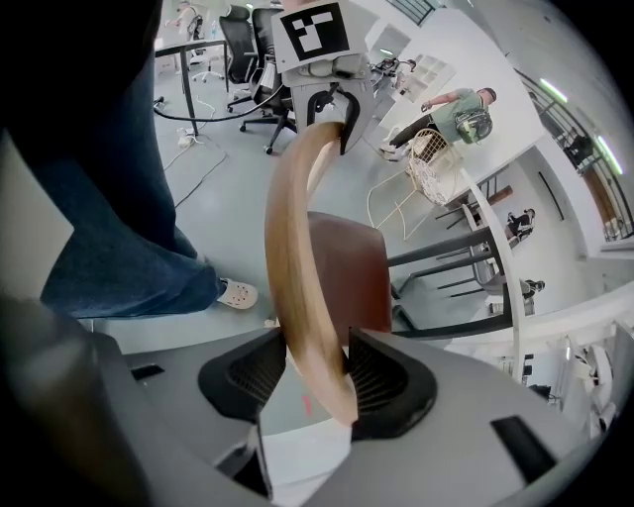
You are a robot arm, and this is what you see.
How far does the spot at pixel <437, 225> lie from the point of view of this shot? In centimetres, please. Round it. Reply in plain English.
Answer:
The range from the camera to the spot at pixel <437, 225> is 163 centimetres.
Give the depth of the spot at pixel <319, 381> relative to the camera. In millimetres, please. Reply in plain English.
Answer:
The spot at pixel <319, 381> appears at a camera distance of 84 millimetres.
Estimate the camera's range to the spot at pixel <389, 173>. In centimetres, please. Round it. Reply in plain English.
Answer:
From where the picture was taken, the spot at pixel <389, 173> is about 156 centimetres away.
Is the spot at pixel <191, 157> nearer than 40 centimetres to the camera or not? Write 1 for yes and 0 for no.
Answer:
0
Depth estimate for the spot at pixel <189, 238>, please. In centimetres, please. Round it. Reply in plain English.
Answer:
The z-distance from the camera to the spot at pixel <189, 238> is 65 centimetres.
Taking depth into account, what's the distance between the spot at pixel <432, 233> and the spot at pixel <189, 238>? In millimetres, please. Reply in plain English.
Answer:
The distance from the spot at pixel <432, 233> to the spot at pixel <189, 238> is 2211 millimetres.
